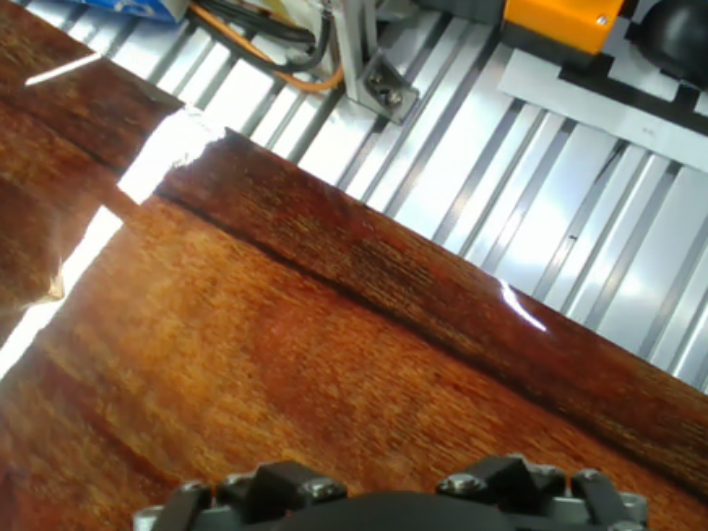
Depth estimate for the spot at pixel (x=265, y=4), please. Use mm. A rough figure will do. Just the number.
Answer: 537
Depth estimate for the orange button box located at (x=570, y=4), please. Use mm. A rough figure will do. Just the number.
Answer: 476
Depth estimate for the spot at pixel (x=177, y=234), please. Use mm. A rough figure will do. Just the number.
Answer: 520
